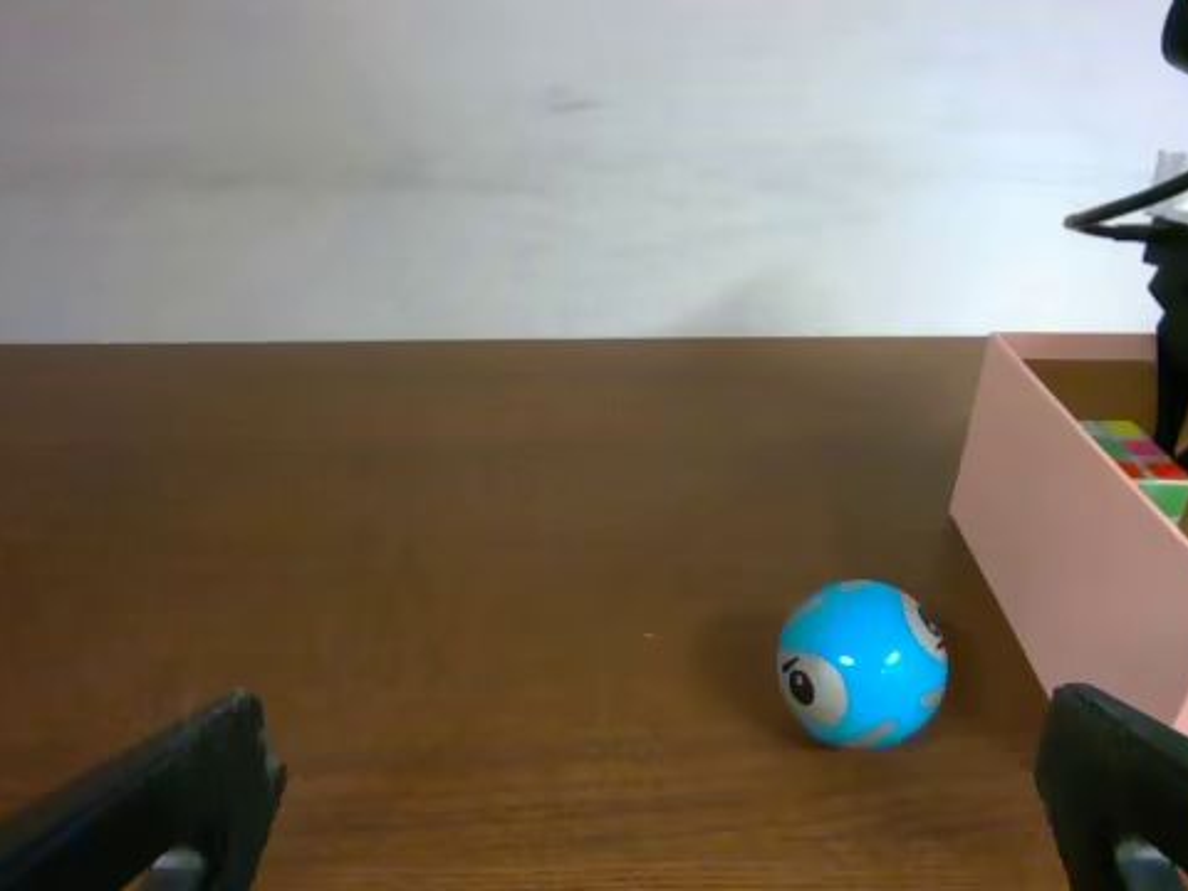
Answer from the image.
Hey, how wide's the blue ball? 0.056 m
